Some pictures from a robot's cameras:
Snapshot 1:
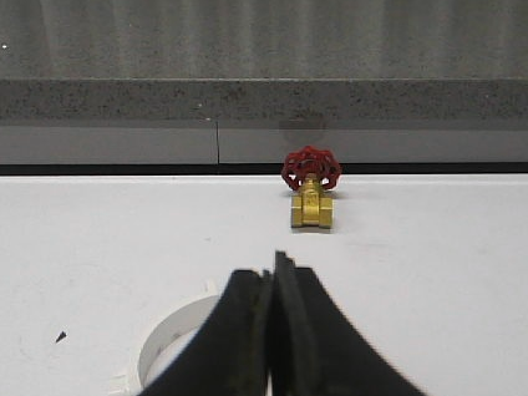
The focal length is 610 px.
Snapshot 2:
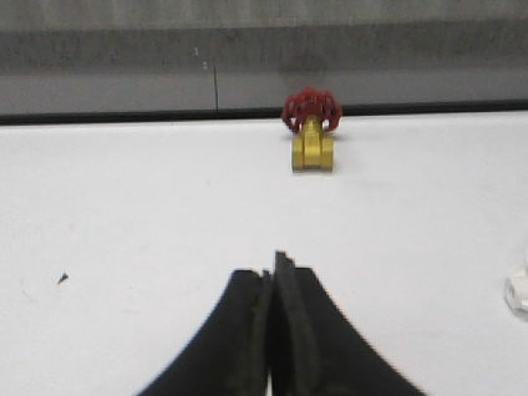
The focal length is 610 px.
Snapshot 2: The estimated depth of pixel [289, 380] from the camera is 9.5 cm.
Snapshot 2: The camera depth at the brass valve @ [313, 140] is 48.9 cm.
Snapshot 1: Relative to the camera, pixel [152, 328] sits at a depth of 37.6 cm.
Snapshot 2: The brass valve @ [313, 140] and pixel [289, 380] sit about 40.3 cm from each other.
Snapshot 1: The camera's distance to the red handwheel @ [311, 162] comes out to 52.9 cm.
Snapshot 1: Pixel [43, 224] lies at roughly 51.1 cm from the camera.
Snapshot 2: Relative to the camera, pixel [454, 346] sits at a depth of 32.9 cm.
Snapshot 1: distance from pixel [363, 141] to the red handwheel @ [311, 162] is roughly 7.7 cm
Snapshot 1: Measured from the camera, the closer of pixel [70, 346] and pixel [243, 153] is pixel [70, 346].
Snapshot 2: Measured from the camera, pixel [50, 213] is 45.3 cm away.
